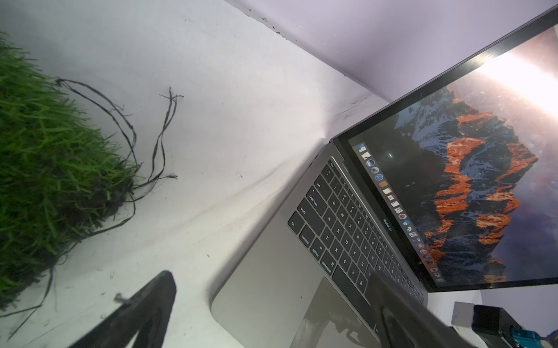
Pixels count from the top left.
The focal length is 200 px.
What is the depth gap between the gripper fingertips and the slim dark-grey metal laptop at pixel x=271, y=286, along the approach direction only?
5.4 centimeters
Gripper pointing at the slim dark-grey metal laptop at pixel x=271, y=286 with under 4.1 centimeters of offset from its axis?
no
